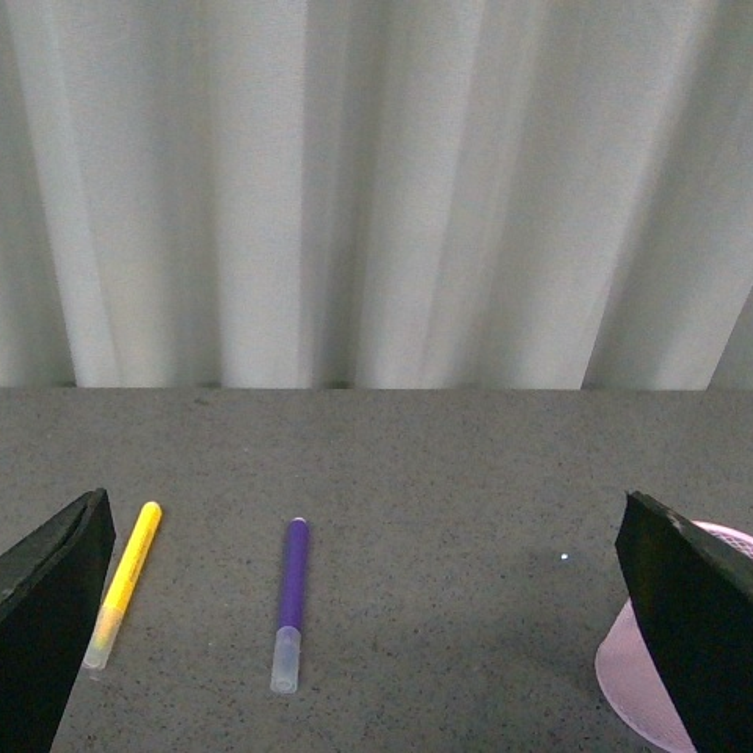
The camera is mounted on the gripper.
Q1. Approach-axis distance from fingertips to the purple pen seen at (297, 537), please. Report lengths in cm. Format: JSON
A1. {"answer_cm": 26.1}

Q2. Approach-axis distance from fingertips to the yellow marker, please. Report lengths in cm. Format: JSON
A2. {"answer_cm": 19.8}

Q3. In the picture from the camera on the wrist, what's the up/down difference between the purple pen and the gripper's direction line (cm)? Format: JSON Use signs: + is down.
A3. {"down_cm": 25.3}

Q4. From what the wrist cam shows, up or down to be dead-on the yellow marker? Format: JSON
A4. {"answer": "down"}

